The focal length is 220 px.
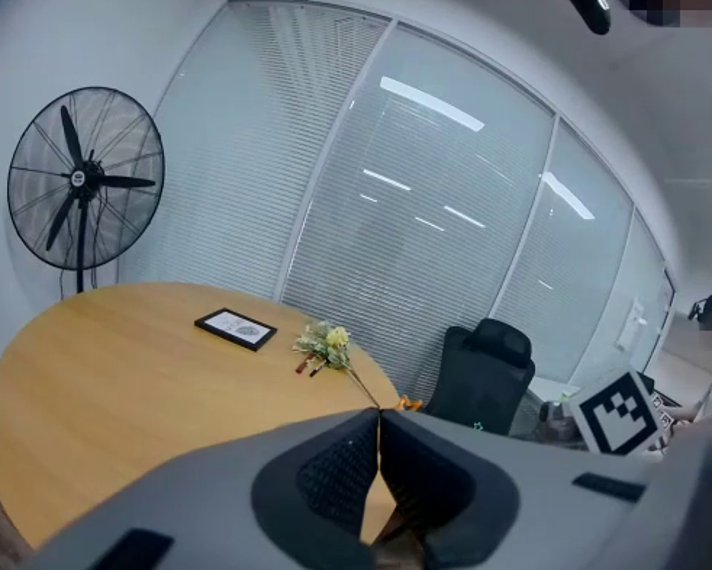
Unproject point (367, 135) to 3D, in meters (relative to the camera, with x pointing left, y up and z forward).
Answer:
(-0.044, 0.702, 0.930)

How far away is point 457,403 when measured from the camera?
85.9 cm

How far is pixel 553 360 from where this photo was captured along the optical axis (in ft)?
3.70

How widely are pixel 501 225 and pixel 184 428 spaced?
1376mm

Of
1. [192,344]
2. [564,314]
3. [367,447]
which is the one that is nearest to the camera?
[367,447]

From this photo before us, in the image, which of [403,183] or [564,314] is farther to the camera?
[564,314]

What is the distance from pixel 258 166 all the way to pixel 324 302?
0.72 meters

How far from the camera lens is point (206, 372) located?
15.97 inches

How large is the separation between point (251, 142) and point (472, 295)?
1.34 m

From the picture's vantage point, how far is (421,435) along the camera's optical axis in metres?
0.07

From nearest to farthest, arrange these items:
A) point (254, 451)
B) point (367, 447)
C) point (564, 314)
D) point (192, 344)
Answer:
1. point (254, 451)
2. point (367, 447)
3. point (192, 344)
4. point (564, 314)

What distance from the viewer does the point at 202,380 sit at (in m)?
0.38

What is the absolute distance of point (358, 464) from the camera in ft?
0.26

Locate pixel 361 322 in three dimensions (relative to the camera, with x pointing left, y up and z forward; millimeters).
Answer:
(-28, -189, 1085)

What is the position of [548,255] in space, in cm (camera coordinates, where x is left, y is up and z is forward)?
(-112.3, 19.5, 101.4)

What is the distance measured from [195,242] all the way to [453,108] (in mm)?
1459

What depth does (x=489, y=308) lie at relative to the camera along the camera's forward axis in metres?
1.07

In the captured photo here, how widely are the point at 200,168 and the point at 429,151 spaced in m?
1.12

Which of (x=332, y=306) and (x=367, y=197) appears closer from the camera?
(x=367, y=197)

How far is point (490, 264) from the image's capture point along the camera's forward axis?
1029mm

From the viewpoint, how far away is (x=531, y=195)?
37.83 inches

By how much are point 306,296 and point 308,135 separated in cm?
76.5

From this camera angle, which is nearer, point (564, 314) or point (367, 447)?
point (367, 447)
